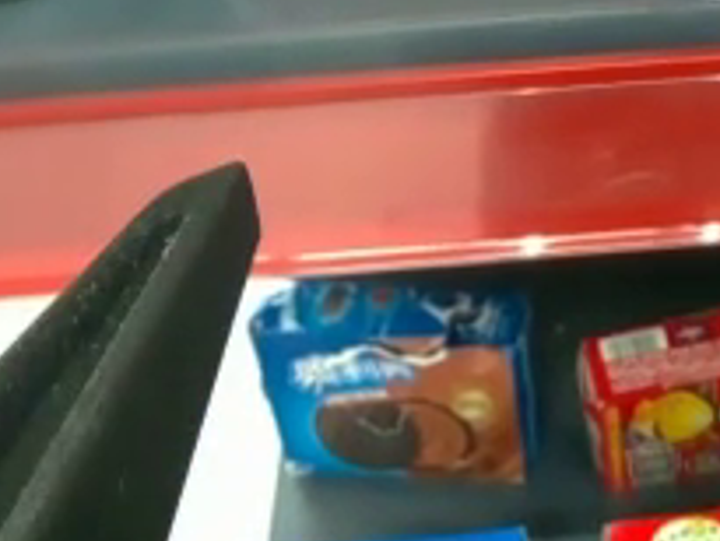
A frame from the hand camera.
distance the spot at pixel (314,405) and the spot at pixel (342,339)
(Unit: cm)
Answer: 4.7 cm
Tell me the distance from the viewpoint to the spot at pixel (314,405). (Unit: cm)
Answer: 57.3 cm
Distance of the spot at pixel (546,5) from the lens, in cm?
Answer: 22.2 cm
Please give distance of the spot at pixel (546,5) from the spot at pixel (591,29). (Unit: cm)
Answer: 1.1 cm
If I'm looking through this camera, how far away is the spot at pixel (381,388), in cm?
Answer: 55.7 cm
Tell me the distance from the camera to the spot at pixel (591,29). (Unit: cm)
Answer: 21.9 cm
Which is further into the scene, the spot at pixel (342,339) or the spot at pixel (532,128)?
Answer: the spot at pixel (342,339)
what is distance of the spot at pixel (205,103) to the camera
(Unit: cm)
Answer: 22.6 cm
